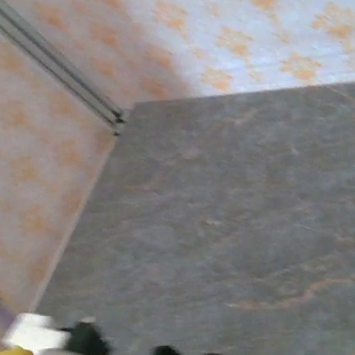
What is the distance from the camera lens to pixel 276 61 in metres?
0.607

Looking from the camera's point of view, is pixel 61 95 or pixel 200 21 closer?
pixel 200 21

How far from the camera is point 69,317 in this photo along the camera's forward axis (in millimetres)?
667

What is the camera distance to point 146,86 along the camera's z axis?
797mm

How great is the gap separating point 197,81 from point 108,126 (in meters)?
0.270

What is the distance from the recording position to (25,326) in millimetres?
196

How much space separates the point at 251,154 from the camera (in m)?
0.618

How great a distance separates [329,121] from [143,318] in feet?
1.147

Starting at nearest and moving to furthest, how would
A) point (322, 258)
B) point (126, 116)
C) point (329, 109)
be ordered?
point (322, 258) < point (329, 109) < point (126, 116)

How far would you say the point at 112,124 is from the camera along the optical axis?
36.08 inches

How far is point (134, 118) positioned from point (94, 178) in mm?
133

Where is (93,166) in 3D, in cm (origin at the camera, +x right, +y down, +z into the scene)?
(-16.7, -2.1, 90.0)

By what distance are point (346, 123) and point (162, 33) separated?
28.8 cm

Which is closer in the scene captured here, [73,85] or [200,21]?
[200,21]

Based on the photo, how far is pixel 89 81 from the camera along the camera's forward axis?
0.854 metres

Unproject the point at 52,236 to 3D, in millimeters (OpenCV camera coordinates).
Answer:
(-233, 111, 838)

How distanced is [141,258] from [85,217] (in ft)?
0.582

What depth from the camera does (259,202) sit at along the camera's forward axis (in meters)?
0.568

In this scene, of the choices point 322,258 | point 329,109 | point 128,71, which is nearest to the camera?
point 322,258

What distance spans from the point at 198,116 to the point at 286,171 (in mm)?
214

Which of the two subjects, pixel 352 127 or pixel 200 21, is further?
pixel 200 21

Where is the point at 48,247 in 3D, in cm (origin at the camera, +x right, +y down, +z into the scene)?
(-23.9, 13.2, 83.4)

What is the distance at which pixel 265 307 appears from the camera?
486 millimetres
